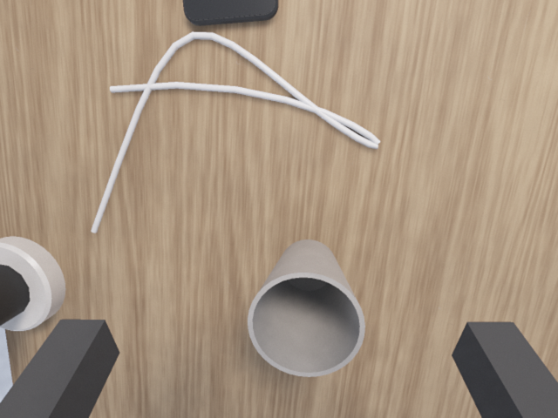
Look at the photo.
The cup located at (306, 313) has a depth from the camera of 248 millimetres.
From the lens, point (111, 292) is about 304 millimetres away.
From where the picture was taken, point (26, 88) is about 267 millimetres away.
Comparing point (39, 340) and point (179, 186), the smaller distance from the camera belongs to point (179, 186).
